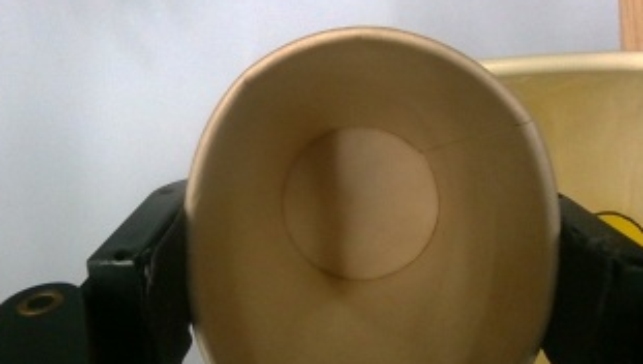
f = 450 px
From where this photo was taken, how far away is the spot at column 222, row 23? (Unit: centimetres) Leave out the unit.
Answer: 33.9
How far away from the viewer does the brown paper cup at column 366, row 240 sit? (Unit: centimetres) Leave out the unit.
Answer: 14.8
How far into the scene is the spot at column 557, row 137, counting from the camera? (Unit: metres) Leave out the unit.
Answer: 0.286
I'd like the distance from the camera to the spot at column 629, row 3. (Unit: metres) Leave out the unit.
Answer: 0.374
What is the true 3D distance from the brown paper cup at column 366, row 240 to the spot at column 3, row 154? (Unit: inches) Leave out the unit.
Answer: 12.6
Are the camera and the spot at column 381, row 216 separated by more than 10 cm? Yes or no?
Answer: Yes
